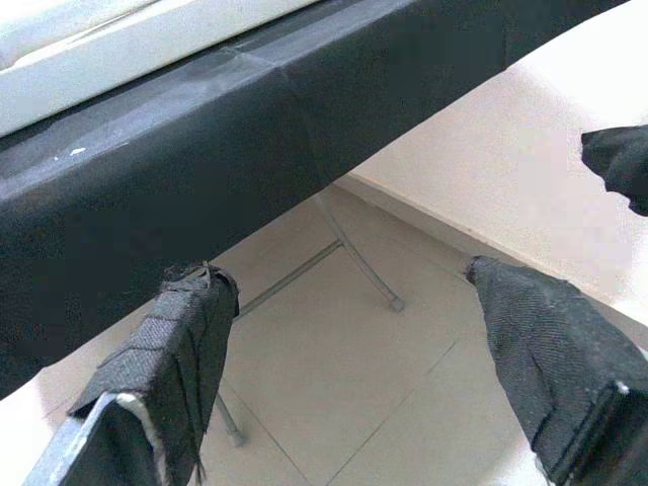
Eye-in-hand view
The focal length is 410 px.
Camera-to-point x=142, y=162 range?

around 0.248 m

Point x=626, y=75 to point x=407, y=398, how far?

around 0.670 m

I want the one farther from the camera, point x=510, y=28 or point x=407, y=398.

point x=407, y=398

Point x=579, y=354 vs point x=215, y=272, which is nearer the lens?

point x=579, y=354

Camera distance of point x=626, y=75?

around 0.564 m

